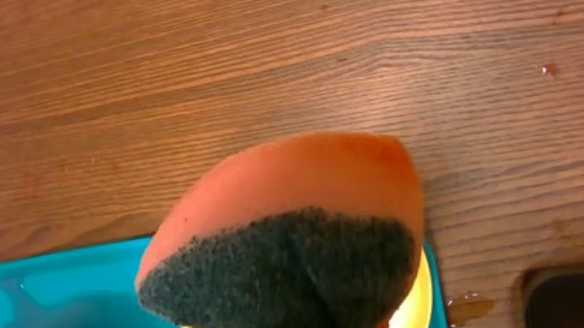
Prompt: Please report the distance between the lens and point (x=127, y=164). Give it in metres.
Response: Approx. 0.383 m

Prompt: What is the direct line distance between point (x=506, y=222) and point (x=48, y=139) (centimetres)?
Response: Approx. 37.2 cm

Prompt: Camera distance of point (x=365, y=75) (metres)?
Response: Approx. 0.331 m

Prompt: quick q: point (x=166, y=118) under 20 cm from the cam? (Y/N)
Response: N

